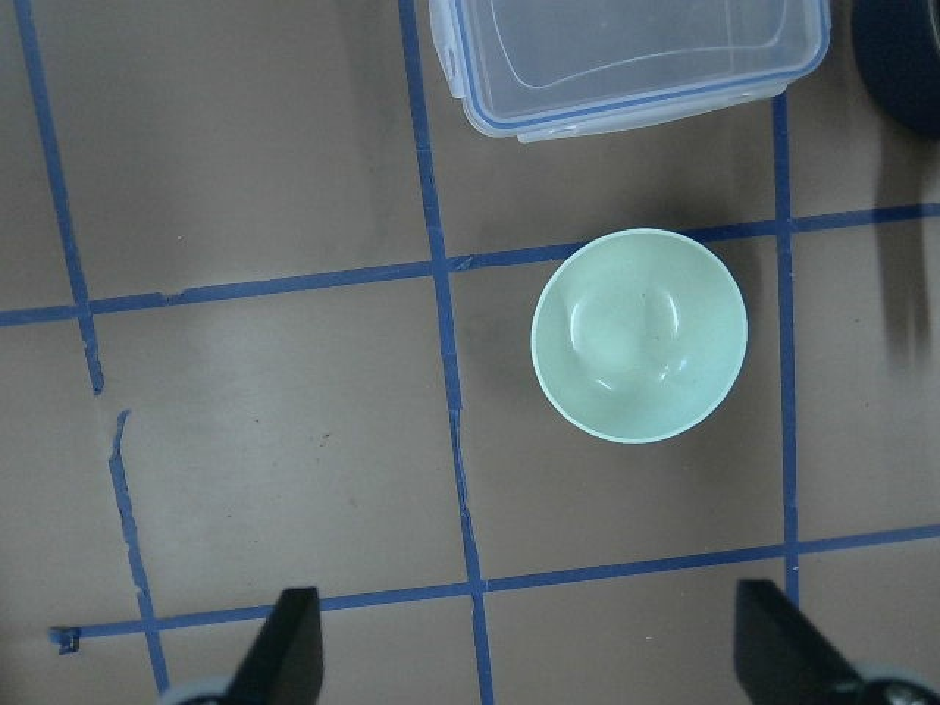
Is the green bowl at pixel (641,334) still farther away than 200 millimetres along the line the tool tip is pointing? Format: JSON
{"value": true}

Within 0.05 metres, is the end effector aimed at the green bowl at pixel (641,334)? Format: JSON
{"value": false}

